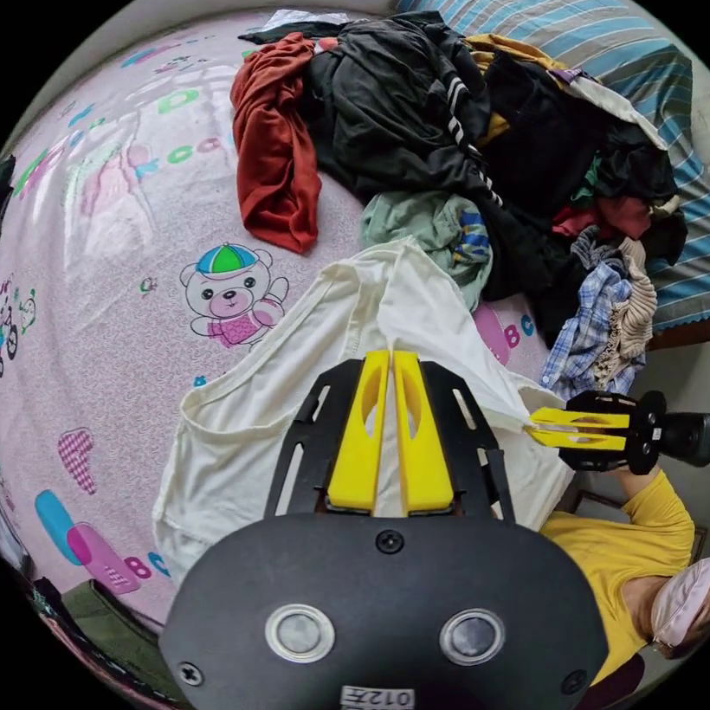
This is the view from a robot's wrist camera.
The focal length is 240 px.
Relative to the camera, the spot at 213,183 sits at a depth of 15.0 inches.
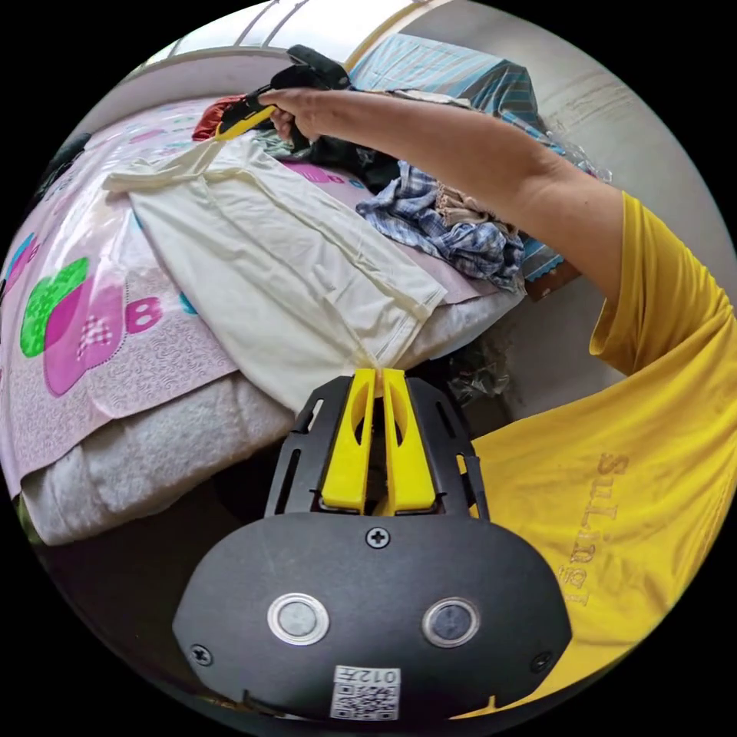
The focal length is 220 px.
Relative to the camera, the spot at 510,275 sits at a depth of 32.0 inches.
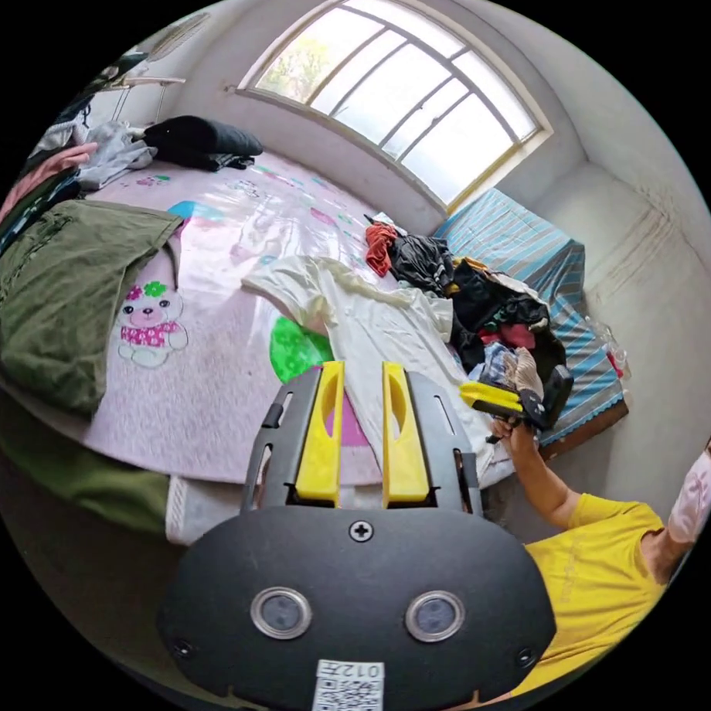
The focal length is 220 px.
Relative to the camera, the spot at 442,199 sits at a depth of 113.7 inches.
